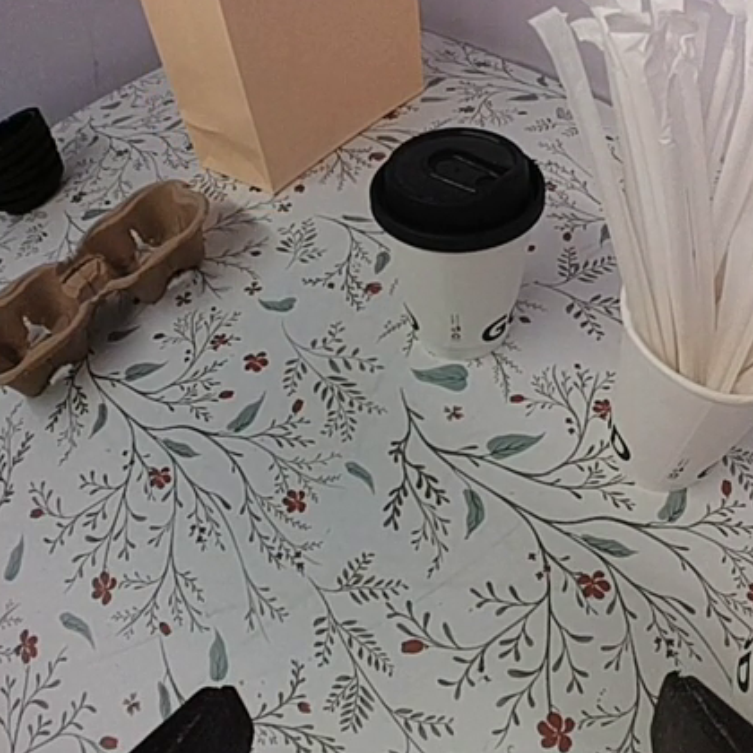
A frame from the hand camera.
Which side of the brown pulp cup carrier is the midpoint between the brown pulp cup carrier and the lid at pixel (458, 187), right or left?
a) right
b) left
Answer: a
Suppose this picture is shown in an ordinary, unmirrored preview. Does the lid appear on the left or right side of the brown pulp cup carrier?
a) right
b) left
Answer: a
